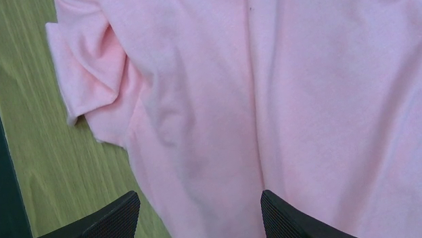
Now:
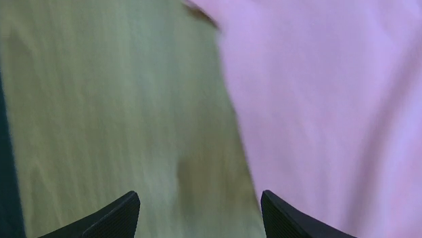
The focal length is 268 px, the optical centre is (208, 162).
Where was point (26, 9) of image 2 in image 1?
[7, 48]
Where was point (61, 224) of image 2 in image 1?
[62, 223]
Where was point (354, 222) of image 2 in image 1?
[322, 158]
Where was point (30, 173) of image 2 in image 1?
[29, 182]
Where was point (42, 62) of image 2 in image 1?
[25, 86]
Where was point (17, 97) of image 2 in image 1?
[10, 120]
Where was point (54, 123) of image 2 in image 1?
[42, 134]
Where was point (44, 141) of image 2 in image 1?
[36, 151]
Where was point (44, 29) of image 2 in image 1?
[23, 60]
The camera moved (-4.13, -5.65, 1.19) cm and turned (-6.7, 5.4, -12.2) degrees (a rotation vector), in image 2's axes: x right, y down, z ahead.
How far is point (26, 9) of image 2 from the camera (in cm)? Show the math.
Match in image 1: (7, 48)
Lens distortion: small
Without the rotation = (7, 48) rotated by (6.7, -5.4, 12.2) degrees = (-15, -53)
Disparity in y = -53 - 9 = -62 px
Pixels from centre = -53 - 162 = -215 px
Depth = (focal length * move down - pixels from centre * move ahead) / disparity = (268 * (-5.65) - (-215) * 1.19) / (-62) = (-1514.2 - (-255.85)) / (-62) = -1258.35 / (-62) = 20.3 cm
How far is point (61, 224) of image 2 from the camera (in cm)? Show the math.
Match in image 1: (62, 223)
Lens distortion: small
Without the rotation = (62, 223) rotated by (6.7, -5.4, 12.2) degrees = (23, 157)
Disparity in y = 157 - 224 = -67 px
Pixels from centre = 157 - 162 = -5 px
Depth = (focal length * move down - pixels from centre * move ahead) / disparity = (268 * (-5.65) - (-5) * 1.19) / (-67) = (-1514.2 - (-5.95)) / (-67) = -1508.25 / (-67) = 22.5 cm
